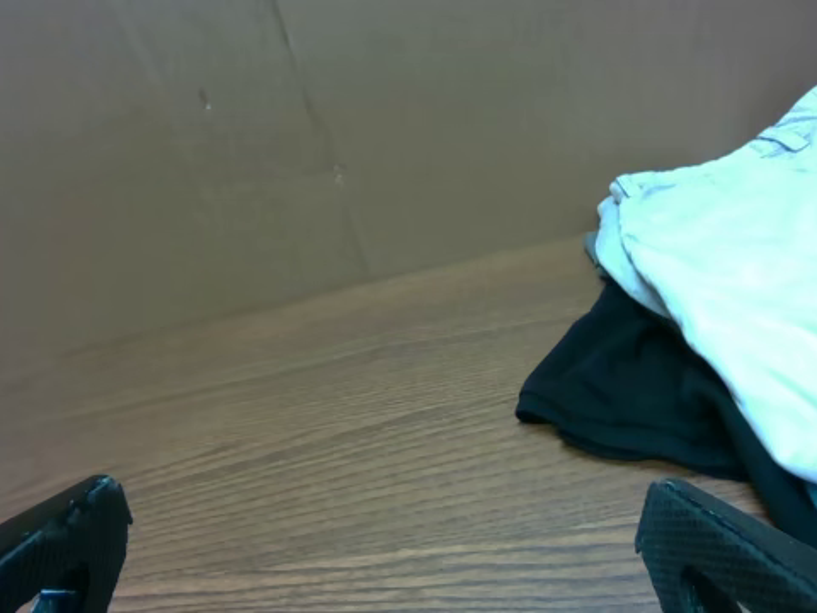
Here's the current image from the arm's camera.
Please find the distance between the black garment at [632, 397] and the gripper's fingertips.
11.0 inches, roughly.
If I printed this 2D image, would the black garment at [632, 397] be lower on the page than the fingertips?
No.
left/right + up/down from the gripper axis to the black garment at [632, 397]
It's 5.8 inches right and 4.6 inches down.
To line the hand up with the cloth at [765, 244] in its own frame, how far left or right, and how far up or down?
You'd move 9.5 inches right and 1.5 inches down.
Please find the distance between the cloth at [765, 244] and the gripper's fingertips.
14.1 inches, roughly.
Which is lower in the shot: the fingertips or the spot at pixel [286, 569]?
The spot at pixel [286, 569] is lower in the shot.
